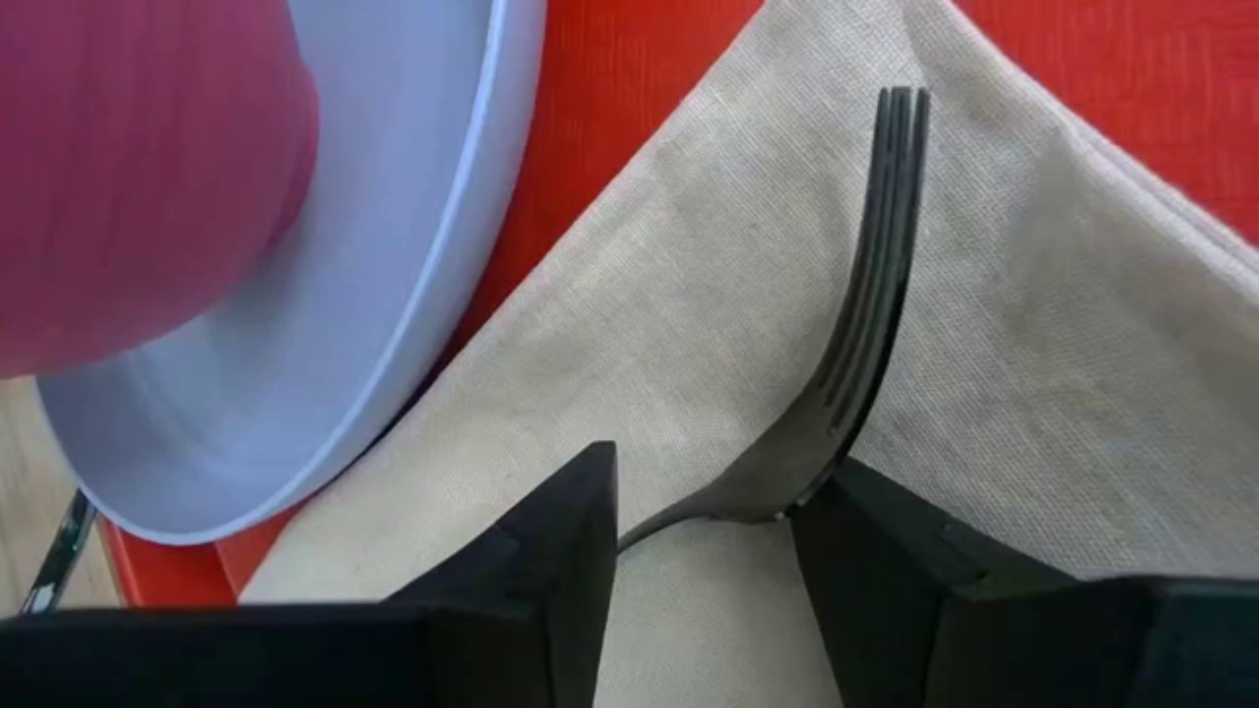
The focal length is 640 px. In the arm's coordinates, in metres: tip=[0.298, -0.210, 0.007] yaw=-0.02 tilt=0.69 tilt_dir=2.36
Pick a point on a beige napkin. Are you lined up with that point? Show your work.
Beige napkin: at (1063, 374)
Going straight down, the gripper lands at: (711, 461)
Offset right in the image ≈ 0.053 m
Offset up in the image ≈ 0.014 m
Image right, in the arm's axes = (cos(yaw), sin(yaw)) = (cos(-0.02), sin(-0.02)) = (1.000, -0.020)
Image up, in the arm's axes = (-sin(yaw), cos(yaw)) = (0.020, 1.000)
Move = offset right * image right + offset up * image up = 0.053 * (1.000, -0.020) + 0.014 * (0.020, 1.000) = (0.053, 0.013) m
Goal = tip + move = (0.298, -0.210) + (0.053, 0.013) = (0.351, -0.197) m
Distance to move = sqrt(0.053^2 + 0.013^2) = 0.055 m
Lined up (within 0.02 m)? 0.055 >= 0.02, so no
